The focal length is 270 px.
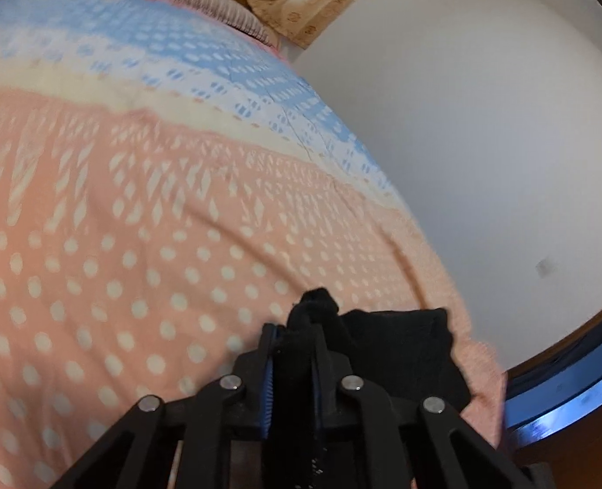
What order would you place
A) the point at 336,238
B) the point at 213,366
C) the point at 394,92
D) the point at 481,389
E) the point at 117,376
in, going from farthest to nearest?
the point at 394,92 → the point at 481,389 → the point at 336,238 → the point at 213,366 → the point at 117,376

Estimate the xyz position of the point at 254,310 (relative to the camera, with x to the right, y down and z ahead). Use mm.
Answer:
(-27, 39, 153)

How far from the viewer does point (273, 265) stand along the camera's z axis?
0.18 meters

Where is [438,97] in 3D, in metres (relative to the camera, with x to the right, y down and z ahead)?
(0.760, -0.828, 1.177)

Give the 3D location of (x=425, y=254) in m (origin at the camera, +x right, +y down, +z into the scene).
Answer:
(0.276, 0.018, 0.549)

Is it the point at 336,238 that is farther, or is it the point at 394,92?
the point at 394,92

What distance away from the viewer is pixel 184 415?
0.203ft

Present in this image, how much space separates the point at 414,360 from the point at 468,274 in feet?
4.35

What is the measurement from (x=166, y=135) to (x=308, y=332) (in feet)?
0.67

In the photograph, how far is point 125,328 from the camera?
10.3 centimetres

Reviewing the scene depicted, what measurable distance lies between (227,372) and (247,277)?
61mm

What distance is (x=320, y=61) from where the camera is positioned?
1.52 m

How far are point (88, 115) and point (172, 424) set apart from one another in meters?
0.23

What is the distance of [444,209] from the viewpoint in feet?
4.15

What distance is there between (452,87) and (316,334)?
1.59 meters

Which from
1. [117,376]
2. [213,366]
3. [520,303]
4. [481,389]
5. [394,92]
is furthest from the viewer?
[394,92]

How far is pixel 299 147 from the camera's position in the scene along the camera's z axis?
407 mm

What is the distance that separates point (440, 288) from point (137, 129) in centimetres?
53.3

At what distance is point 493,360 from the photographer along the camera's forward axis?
19.79 inches

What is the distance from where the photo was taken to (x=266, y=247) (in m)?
0.19

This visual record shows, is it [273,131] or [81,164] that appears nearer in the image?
[81,164]

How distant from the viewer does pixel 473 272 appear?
1217 mm

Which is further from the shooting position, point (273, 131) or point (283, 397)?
point (273, 131)
